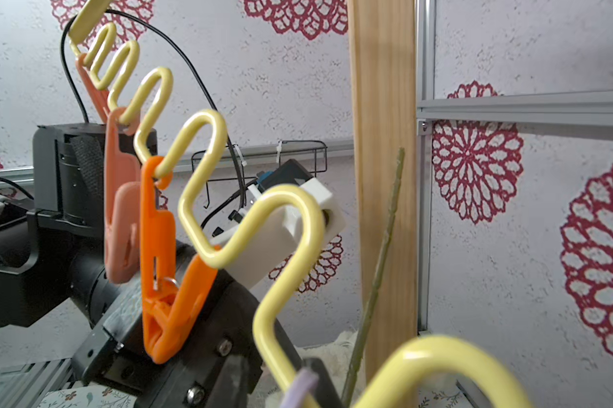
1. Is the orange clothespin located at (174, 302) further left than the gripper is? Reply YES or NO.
YES
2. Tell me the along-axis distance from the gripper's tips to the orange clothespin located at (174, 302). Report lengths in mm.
Roughly 34 mm
